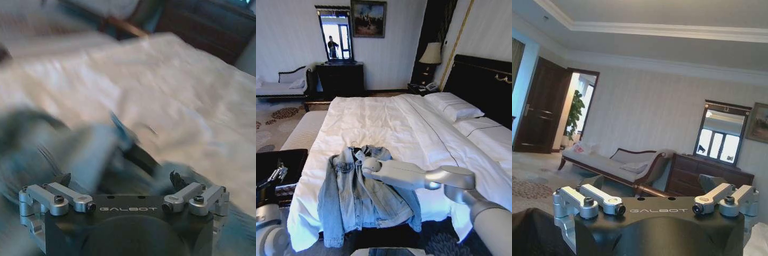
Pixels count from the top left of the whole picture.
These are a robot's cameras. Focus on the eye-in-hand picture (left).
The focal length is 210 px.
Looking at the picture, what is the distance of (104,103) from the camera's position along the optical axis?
57.3 cm

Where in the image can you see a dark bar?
(137, 154)

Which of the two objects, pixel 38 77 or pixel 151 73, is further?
pixel 151 73

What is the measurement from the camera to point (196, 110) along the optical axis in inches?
27.41

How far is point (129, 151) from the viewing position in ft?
1.243

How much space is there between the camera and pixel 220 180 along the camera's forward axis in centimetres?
51.9

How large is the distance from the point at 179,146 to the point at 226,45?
2642 mm

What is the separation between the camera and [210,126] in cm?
64.6

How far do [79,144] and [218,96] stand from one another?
0.730 meters

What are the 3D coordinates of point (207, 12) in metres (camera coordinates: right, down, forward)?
(0.974, -1.426, 2.642)

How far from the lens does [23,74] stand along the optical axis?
0.524 meters

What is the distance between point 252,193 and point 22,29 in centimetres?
277.1

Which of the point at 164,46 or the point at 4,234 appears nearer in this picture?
the point at 4,234

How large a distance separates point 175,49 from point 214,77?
32.0 centimetres

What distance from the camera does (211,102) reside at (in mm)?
825

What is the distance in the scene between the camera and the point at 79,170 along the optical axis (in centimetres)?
32.9

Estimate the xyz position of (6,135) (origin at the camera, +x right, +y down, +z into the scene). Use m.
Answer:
(-0.205, 0.012, 0.337)

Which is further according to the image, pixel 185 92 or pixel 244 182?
pixel 185 92
